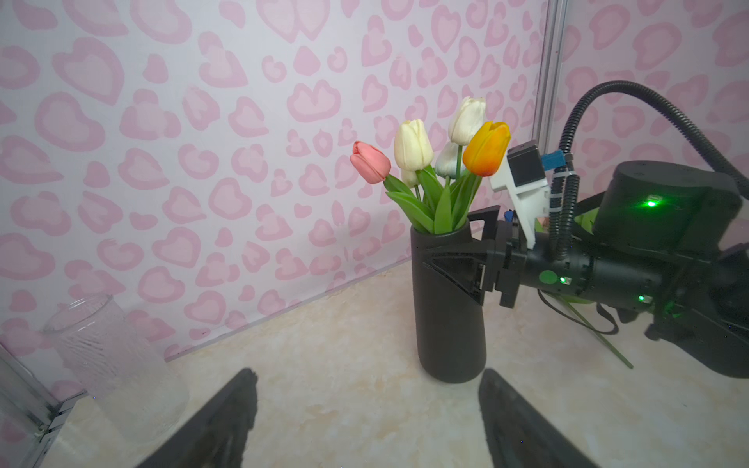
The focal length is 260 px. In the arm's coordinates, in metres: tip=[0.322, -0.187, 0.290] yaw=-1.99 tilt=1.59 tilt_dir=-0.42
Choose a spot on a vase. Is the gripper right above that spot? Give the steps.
Vase: at (450, 323)
Going straight down, the gripper lands: below the picture
Error right in the picture ≈ 0.086 m
Error up in the picture ≈ 0.182 m
Picture right, in the arm's axes = (cos(yaw), sin(yaw)) = (cos(-1.99), sin(-1.99)) = (-0.407, -0.913)
Picture up, in the arm's axes = (-sin(yaw), cos(yaw)) = (0.913, -0.407)
Move = error right × picture right + error up × picture up = 0.086 × (-0.407, -0.913) + 0.182 × (0.913, -0.407) = (0.131, -0.153) m
Target = tip + move = (0.322, -0.187) + (0.131, -0.153) = (0.453, -0.340) m
Distance to move = √(0.131² + (-0.153)²) = 0.201 m
Lined up (within 0.02 m)? 0.201 ≥ 0.02, so no
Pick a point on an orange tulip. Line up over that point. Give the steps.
Orange tulip: at (486, 148)
Going straight down, the gripper lands: below the picture
Error right in the picture ≈ 0.114 m
Error up in the picture ≈ 0.168 m
Picture right, in the arm's axes = (cos(yaw), sin(yaw)) = (cos(-1.99), sin(-1.99)) = (-0.407, -0.913)
Picture up, in the arm's axes = (-sin(yaw), cos(yaw)) = (0.913, -0.407)
Move = error right × picture right + error up × picture up = 0.114 × (-0.407, -0.913) + 0.168 × (0.913, -0.407) = (0.107, -0.172) m
Target = tip + move = (0.322, -0.187) + (0.107, -0.172) = (0.429, -0.359) m
Distance to move = √(0.107² + (-0.172)²) = 0.203 m
Lined up before moving (within 0.02 m)? 0.203 ≥ 0.02, so no
